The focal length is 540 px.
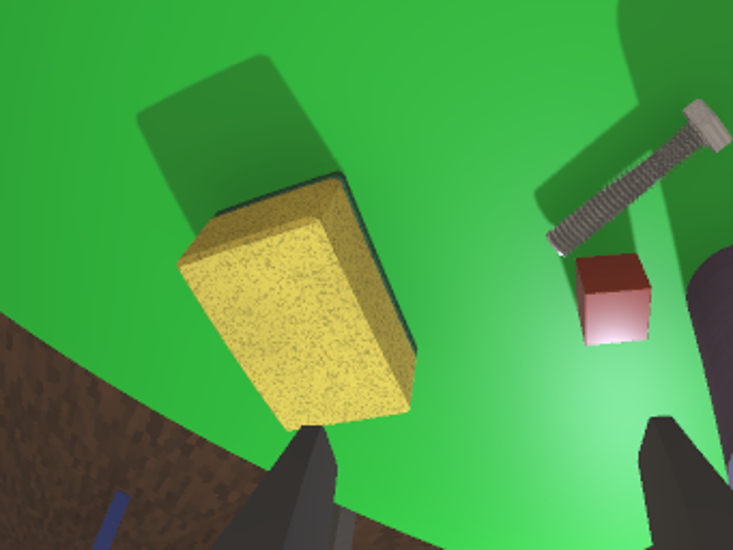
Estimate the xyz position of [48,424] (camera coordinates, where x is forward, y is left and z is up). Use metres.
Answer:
(1.786, 1.233, -0.506)

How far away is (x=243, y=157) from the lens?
0.684 feet

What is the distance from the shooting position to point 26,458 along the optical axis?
6.537 feet

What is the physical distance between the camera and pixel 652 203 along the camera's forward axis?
18.7 cm

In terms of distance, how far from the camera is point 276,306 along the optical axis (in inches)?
7.65

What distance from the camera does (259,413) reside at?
0.292 meters

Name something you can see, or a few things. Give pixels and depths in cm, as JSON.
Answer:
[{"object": "bolt", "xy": [641, 177], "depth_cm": 16.9}, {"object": "sponge", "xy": [306, 304], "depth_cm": 19.1}, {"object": "block", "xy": [613, 299], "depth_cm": 18.4}]

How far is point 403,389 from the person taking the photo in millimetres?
213

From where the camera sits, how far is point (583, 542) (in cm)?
32.4

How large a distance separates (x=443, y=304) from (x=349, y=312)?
56 mm

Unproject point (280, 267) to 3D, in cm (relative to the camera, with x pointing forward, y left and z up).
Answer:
(18.4, 2.9, 0.3)

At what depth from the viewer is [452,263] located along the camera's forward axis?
219 millimetres
